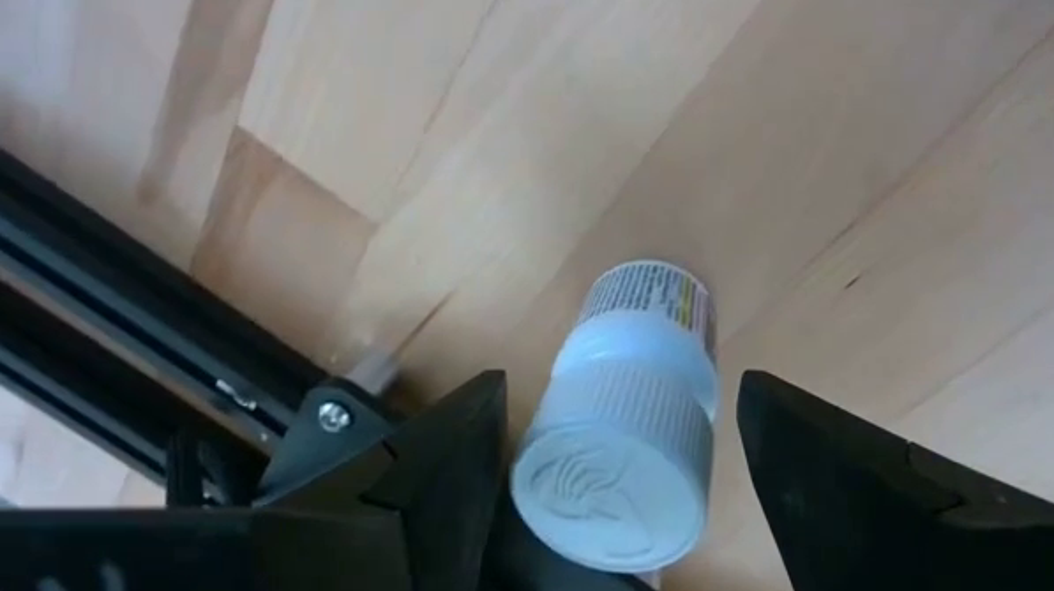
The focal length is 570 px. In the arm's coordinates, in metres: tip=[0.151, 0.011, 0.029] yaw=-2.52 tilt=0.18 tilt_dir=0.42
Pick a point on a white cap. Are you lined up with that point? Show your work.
White cap: pixel (609, 478)
Going straight down, the gripper lands at: (622, 404)
Offset right in the image: about 0.000 m
Offset up in the image: about -0.002 m
Image right, in the arm's axes = (cos(yaw), sin(yaw)) = (cos(-2.52), sin(-2.52)) = (-0.813, -0.582)
Image up, in the arm's axes = (-sin(yaw), cos(yaw)) = (0.582, -0.813)
Move = offset right * image right + offset up * image up = 0.000 * (-0.813, -0.582) + (-0.002) * (0.582, -0.813) = (-0.001, 0.002) m
New position = tip + move = (0.151, 0.011) + (-0.001, 0.002) = (0.150, 0.013) m
Distance to move = sqrt((-0.001)^2 + 0.002^2) = 0.002 m
Lined up (within 0.02 m)? 0.002 < 0.02, so yes
